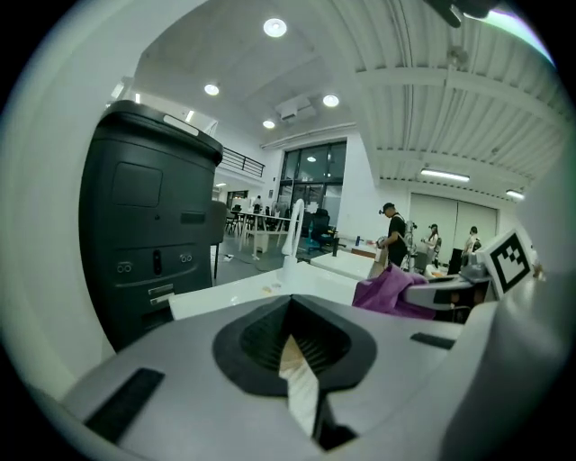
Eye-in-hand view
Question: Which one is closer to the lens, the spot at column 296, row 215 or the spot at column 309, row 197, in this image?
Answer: The spot at column 296, row 215

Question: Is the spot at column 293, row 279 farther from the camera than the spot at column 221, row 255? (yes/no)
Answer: No

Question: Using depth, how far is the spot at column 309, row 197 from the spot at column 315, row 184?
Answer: 66 centimeters

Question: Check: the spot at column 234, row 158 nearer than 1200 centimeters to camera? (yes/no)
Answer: Yes

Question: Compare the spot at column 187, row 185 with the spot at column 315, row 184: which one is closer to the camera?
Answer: The spot at column 187, row 185

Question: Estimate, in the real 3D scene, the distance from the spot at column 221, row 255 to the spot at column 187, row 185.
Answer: 192 centimeters

